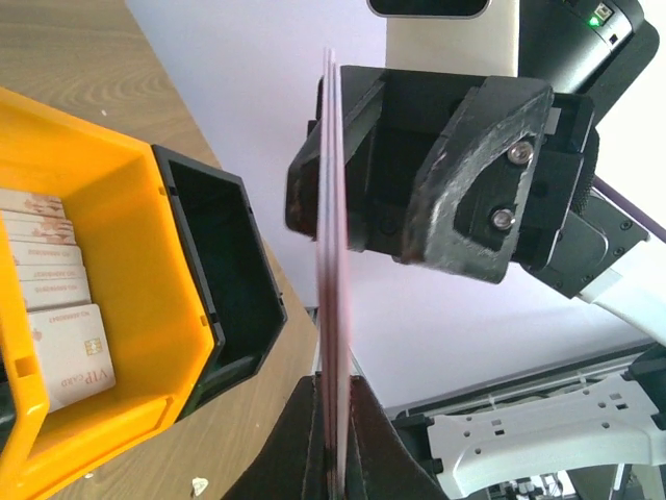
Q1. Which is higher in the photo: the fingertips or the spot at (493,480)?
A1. The fingertips.

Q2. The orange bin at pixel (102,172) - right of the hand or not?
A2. no

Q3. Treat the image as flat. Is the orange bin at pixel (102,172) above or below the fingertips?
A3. Above.

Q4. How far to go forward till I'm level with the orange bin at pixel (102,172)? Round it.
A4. Approximately 0.18 m.

